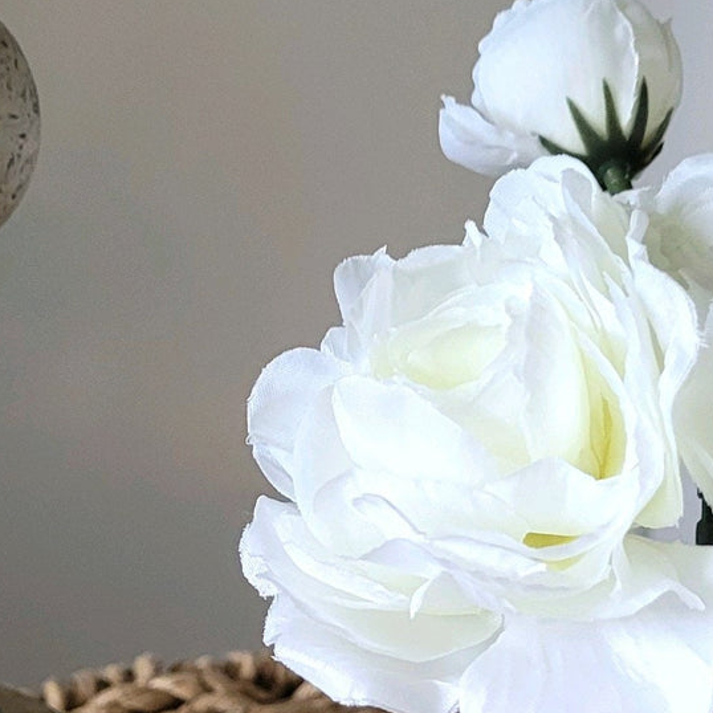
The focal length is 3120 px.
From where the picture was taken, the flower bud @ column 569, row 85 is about 46 centimeters away.
